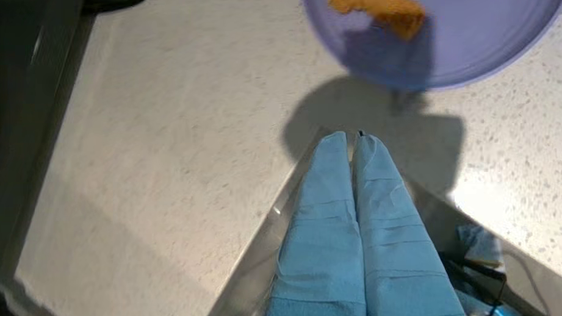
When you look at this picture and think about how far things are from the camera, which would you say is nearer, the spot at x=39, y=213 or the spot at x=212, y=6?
The spot at x=212, y=6 sits closer.
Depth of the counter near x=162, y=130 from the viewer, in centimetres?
39 centimetres from the camera.
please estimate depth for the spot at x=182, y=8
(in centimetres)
Looks like 38 centimetres.
